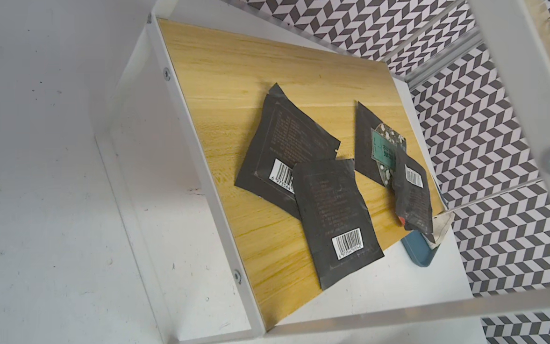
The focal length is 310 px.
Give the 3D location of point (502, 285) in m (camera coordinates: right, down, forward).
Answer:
(0.559, 0.261, 0.698)

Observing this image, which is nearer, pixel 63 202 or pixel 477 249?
pixel 63 202

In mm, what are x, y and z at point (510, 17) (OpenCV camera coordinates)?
(67, -41, 81)

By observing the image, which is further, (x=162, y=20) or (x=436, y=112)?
(x=436, y=112)

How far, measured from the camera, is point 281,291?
0.685 feet

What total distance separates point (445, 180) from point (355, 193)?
2.185 feet

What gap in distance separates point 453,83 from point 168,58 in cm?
81.2

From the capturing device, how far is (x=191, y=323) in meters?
0.332

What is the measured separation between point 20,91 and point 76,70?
0.052 metres

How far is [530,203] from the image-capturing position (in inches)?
25.72

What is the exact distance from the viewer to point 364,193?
0.960 ft

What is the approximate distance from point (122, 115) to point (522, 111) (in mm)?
369

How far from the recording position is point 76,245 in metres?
0.303

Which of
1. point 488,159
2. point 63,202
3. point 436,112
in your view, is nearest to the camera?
point 63,202

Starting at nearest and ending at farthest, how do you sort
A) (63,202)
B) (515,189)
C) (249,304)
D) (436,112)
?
1. (249,304)
2. (63,202)
3. (515,189)
4. (436,112)

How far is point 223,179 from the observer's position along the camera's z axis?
21.0 centimetres

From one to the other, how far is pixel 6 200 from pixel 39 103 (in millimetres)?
89

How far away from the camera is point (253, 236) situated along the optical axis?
0.210 m

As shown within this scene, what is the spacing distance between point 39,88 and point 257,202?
252 millimetres

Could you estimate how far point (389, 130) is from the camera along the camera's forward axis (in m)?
0.354

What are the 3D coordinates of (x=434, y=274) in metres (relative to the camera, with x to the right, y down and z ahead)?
(0.334, 0.201, 0.613)

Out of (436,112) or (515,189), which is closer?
(515,189)

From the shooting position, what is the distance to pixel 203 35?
238 mm
